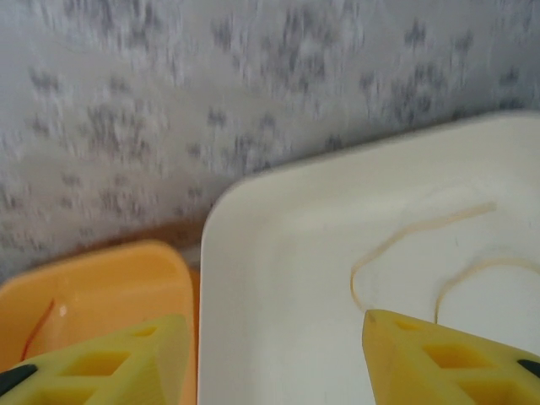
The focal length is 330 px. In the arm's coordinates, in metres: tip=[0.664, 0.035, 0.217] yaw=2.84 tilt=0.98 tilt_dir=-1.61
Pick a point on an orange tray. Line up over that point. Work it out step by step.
Orange tray: pixel (110, 288)
Going straight down, the gripper lands at: (365, 355)
Gap right in the image ≈ -0.240 m
Gap up in the image ≈ 0.069 m
Image right, in the arm's axes = (cos(yaw), sin(yaw)) = (cos(2.84), sin(2.84)) = (-0.955, 0.297)
Image up, in the arm's axes = (-sin(yaw), cos(yaw)) = (-0.297, -0.955)
Move = gap right × image right + gap up × image up = -0.240 × (-0.955, 0.297) + 0.069 × (-0.297, -0.955) = (0.209, -0.137) m
New position = tip + move = (0.664, 0.035) + (0.209, -0.137) = (0.873, -0.102) m
Length of the move = √(0.209² + (-0.137)²) = 0.250 m
Lined up before the move (within 0.02 m)? 0.250 ≥ 0.02, so no
